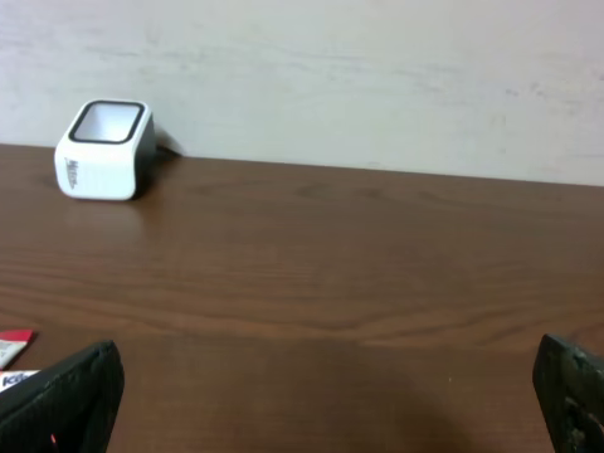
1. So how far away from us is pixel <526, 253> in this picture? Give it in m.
0.427
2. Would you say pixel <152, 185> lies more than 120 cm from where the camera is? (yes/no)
No
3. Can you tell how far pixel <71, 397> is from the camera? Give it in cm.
7.9
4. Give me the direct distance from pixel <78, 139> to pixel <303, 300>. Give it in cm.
32.0
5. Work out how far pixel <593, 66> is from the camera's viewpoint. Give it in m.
0.511
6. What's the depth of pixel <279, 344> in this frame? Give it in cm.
31.0
